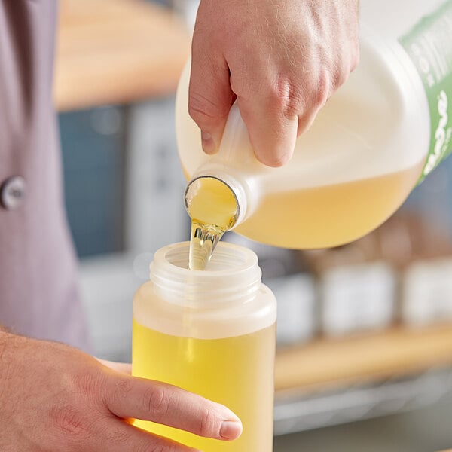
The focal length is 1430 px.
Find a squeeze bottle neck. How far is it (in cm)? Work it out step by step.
Position in the image: (209, 282)
Edges: (150, 276), (261, 276)
Size in pixels = 261 − 150 = 111 px
Real size ≈ 6.1 cm
Depth = focal length × real size / size in pixels = 1430 × 6.1 / 111 = 78.6 cm
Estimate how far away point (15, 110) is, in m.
1.060
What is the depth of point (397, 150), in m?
0.874
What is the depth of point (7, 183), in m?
1.059
